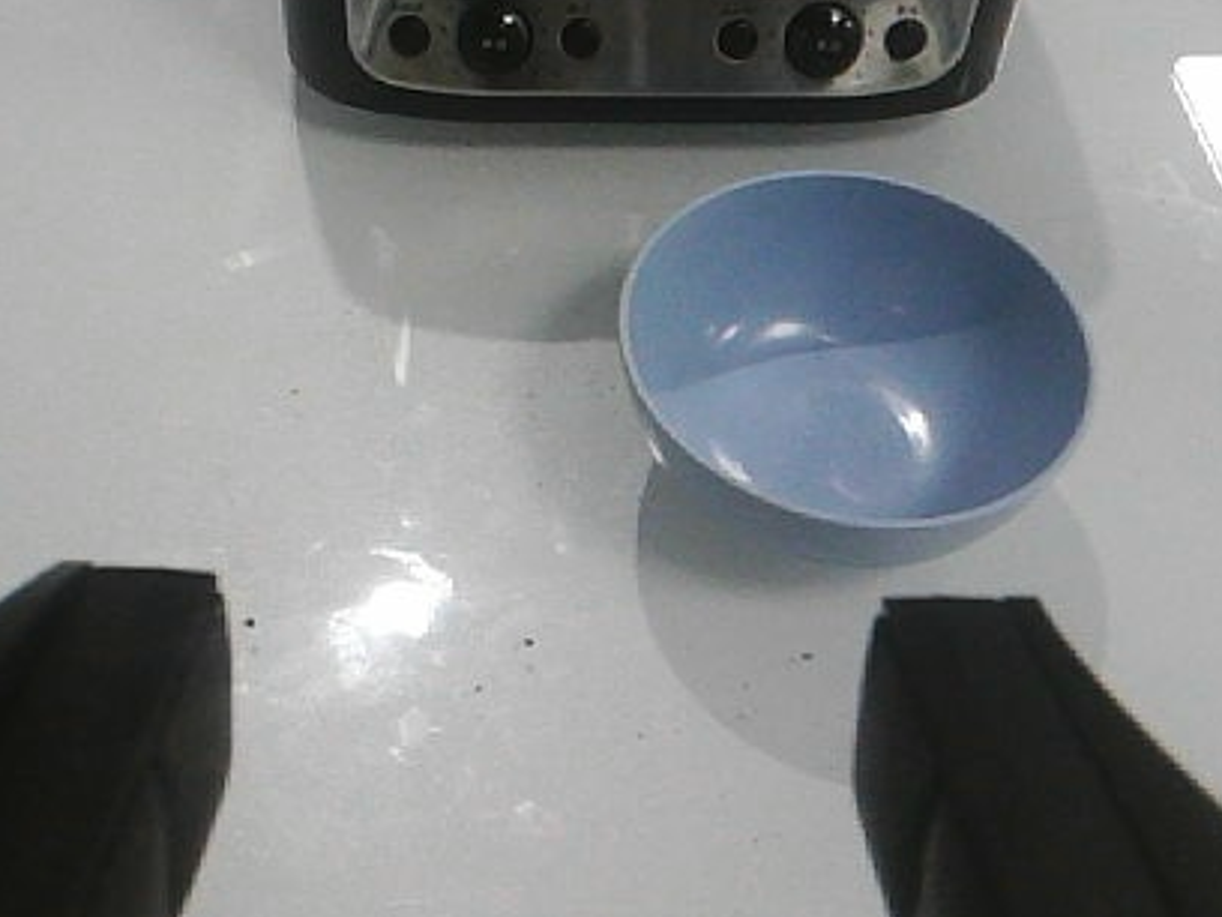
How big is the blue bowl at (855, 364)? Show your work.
Physical size ~ 13.0 cm
Opposite edges: (637, 259), (1053, 466)
Apparent size = sqrt((1053 - 637)**2 + (466 - 259)**2) = 465 px
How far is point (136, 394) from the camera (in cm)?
46.3
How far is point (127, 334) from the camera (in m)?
0.479
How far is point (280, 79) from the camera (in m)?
0.567
